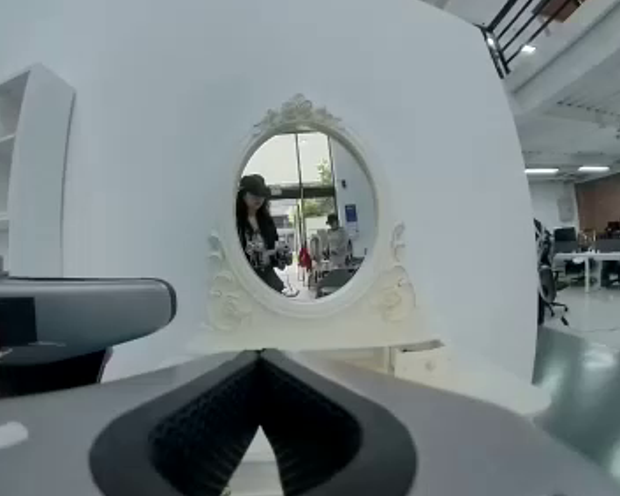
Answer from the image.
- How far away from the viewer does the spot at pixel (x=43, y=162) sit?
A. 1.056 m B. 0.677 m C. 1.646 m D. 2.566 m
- B. 0.677 m
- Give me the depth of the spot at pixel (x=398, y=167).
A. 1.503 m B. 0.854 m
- B. 0.854 m
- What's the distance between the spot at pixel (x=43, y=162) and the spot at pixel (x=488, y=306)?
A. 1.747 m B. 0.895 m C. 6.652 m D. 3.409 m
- A. 1.747 m
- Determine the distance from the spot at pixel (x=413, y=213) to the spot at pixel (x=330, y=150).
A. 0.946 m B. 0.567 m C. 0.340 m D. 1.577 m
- C. 0.340 m
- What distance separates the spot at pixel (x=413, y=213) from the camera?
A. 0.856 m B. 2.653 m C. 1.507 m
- A. 0.856 m
